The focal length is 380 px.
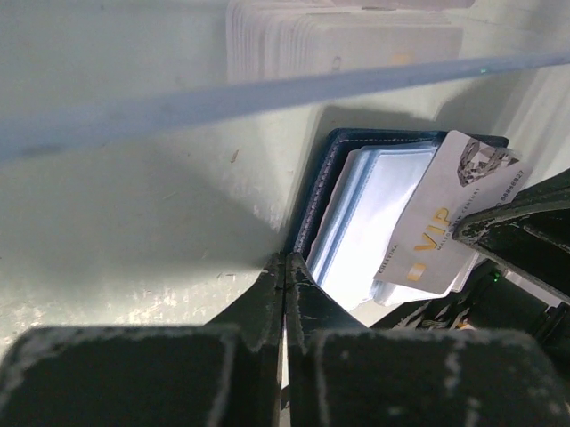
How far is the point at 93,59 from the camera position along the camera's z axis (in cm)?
7.5

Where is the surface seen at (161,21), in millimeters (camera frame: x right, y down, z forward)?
(-26, -40, 80)

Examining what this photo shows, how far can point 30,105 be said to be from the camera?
0.238 feet

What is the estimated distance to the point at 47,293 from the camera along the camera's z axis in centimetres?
9.4

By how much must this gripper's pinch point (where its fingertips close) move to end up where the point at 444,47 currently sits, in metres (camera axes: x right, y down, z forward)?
(0.065, -0.087, 0.005)

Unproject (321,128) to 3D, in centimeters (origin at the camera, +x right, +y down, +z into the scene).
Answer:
(1.2, -2.9, 12.9)

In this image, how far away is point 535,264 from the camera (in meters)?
0.20

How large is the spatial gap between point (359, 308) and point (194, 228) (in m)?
0.15

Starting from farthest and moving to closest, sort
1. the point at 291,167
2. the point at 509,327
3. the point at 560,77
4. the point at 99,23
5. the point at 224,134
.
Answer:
the point at 509,327 > the point at 560,77 > the point at 291,167 > the point at 224,134 > the point at 99,23

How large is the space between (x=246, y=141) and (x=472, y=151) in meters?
0.12

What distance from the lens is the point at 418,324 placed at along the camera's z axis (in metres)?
0.33

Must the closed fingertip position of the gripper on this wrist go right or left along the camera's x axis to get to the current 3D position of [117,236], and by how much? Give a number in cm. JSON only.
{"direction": "left", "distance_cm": 4.3}

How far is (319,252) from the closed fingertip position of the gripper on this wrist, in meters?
0.01

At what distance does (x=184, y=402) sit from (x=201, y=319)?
114 mm

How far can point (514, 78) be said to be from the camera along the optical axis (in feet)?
0.70

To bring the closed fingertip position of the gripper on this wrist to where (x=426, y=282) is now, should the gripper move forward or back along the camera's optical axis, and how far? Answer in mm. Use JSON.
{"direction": "forward", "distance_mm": 62}

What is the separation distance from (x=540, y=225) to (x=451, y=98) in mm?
83

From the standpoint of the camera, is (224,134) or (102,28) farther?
(224,134)

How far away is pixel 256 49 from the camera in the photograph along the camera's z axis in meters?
0.10

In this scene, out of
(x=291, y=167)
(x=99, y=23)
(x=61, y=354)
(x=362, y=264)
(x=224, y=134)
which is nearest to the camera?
(x=61, y=354)

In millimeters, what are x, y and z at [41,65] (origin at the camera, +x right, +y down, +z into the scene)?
(-45, -27, 70)

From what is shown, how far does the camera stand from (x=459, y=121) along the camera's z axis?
195mm

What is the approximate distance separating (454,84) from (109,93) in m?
0.15

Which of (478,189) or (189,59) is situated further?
(478,189)

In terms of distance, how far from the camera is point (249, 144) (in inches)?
4.43

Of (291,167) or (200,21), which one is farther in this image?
(291,167)

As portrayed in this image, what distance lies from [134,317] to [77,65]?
74 millimetres
